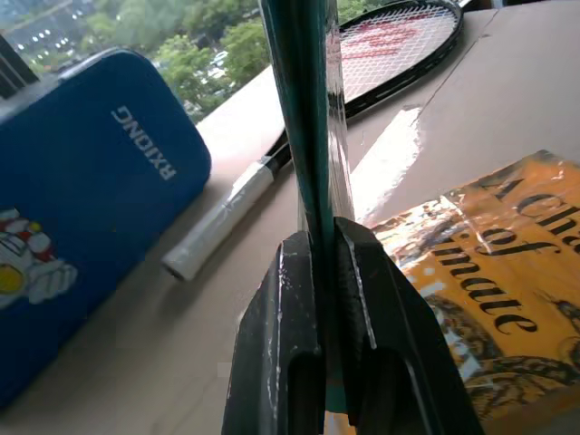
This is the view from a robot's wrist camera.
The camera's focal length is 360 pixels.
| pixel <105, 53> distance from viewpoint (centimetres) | 31.7 |
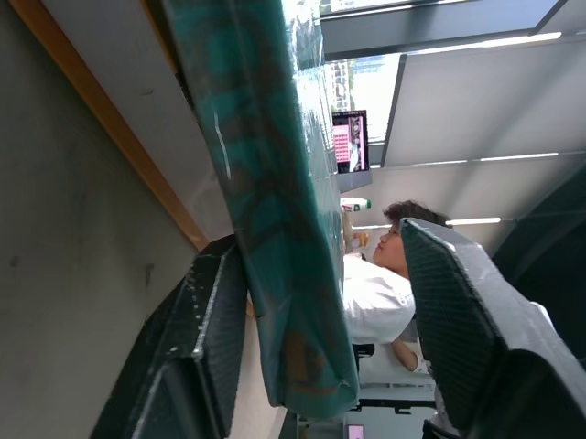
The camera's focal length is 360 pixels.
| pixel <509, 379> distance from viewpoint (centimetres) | 6.1 |
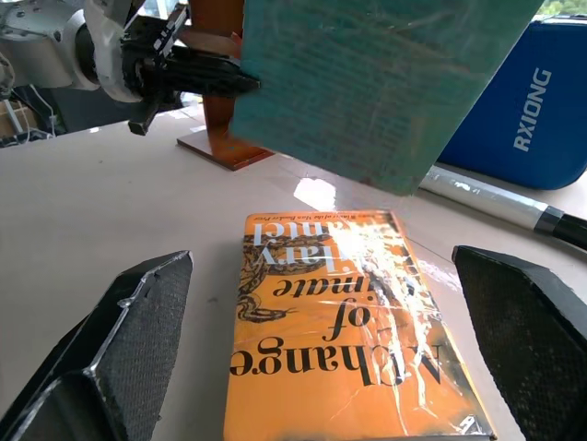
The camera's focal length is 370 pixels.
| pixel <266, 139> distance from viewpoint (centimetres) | 30.8 |
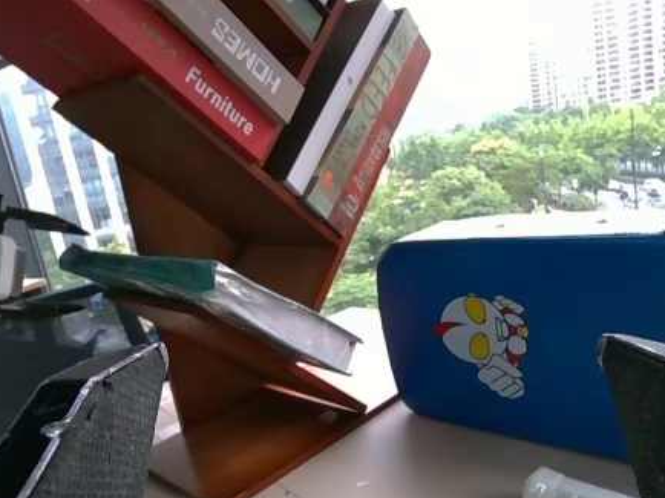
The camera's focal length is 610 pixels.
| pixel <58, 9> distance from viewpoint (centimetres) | 38.1 |
